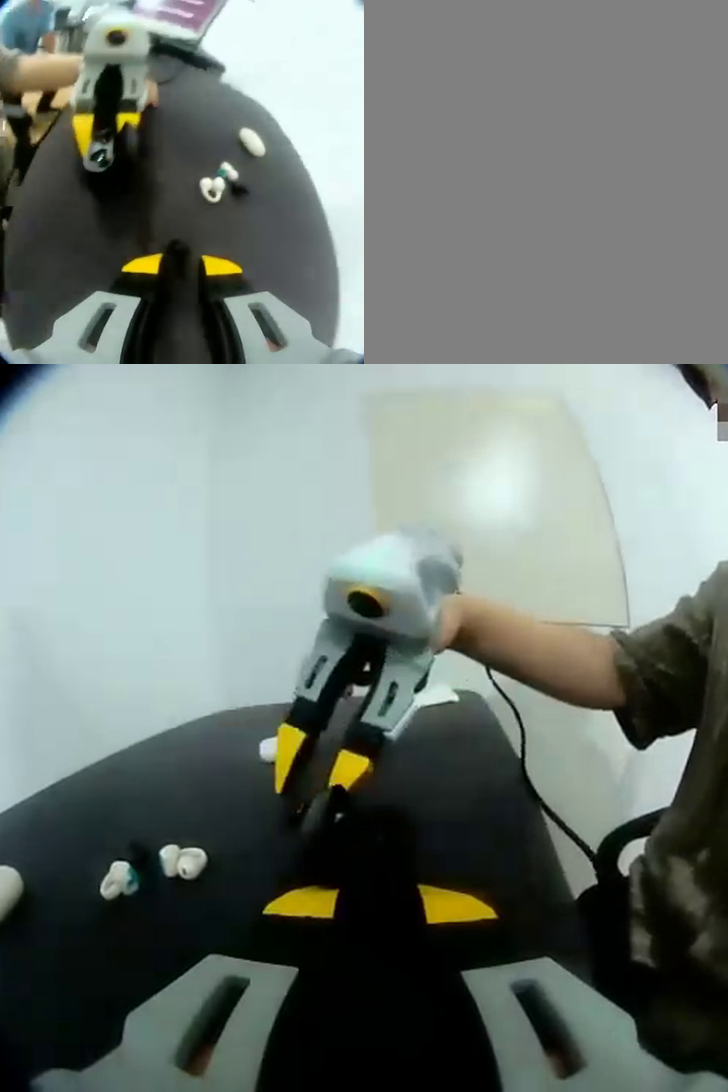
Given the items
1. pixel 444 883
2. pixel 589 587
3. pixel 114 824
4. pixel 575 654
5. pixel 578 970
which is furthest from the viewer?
pixel 589 587

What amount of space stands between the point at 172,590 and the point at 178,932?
0.798 meters

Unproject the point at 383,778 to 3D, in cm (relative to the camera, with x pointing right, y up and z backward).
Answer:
(1.5, -4.1, -25.8)

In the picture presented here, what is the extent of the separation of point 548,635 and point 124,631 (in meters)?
0.756

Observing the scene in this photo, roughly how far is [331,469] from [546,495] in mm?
523

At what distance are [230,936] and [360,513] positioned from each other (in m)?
0.789

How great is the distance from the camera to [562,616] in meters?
0.591

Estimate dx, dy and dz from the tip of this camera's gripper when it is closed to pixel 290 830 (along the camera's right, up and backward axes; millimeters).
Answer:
(-51, -11, -71)

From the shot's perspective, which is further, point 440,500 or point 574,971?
point 440,500

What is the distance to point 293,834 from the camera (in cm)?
18.7

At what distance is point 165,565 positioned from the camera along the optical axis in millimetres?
606

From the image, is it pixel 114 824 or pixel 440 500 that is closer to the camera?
pixel 114 824

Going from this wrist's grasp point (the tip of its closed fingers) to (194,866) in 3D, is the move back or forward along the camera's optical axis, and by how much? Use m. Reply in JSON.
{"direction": "forward", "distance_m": 0.022}

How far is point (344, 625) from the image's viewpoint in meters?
0.217

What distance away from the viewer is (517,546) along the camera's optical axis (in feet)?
1.875

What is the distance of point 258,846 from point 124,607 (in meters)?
0.668

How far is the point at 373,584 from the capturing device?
0.164 metres

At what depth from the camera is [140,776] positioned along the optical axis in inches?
13.01

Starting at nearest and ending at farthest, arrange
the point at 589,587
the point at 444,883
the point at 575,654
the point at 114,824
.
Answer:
1. the point at 444,883
2. the point at 114,824
3. the point at 575,654
4. the point at 589,587

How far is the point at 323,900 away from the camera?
0.307 feet

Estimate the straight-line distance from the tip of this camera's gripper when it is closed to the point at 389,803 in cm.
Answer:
9.4

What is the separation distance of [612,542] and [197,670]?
3.600ft

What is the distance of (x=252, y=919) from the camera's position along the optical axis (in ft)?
0.384

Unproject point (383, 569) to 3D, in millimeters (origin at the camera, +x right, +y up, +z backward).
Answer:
(9, 86, -160)

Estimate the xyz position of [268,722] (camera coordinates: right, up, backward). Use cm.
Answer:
(-17.0, 1.0, -55.9)

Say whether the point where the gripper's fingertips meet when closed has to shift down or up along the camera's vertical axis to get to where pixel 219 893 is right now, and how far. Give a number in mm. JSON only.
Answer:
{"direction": "down", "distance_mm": 29}

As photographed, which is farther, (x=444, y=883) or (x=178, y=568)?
(x=178, y=568)
